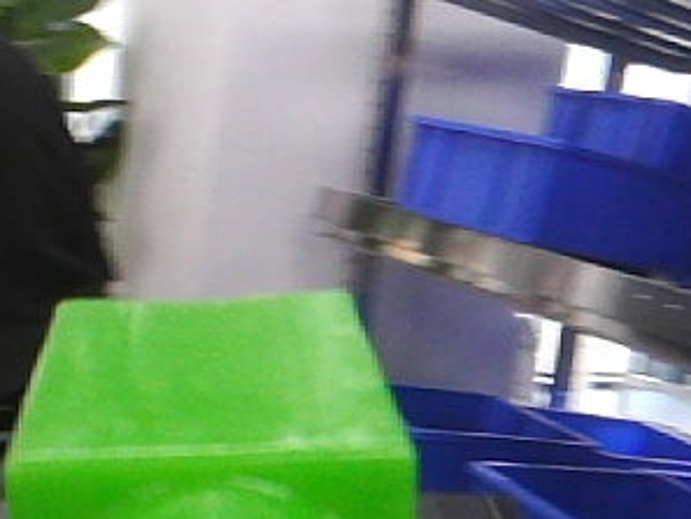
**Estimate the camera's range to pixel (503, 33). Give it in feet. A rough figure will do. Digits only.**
8

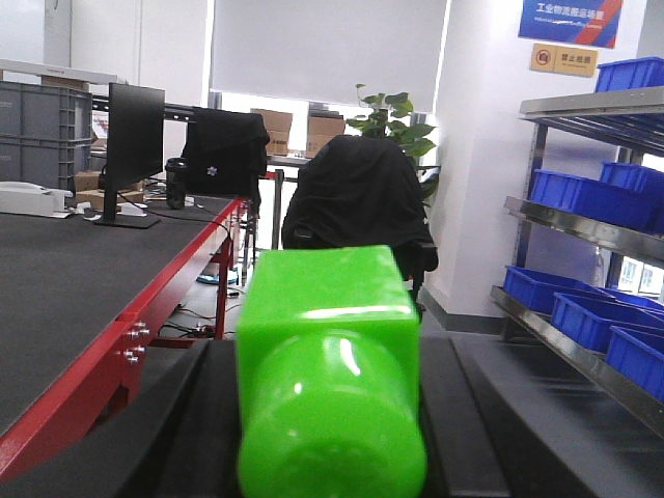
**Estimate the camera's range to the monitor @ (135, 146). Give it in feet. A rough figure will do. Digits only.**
5

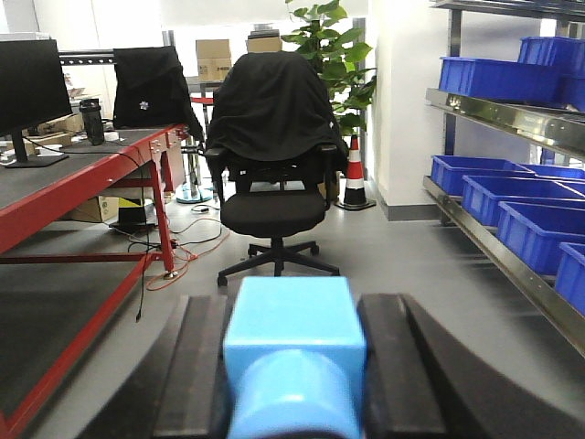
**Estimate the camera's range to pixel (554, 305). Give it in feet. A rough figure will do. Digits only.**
5

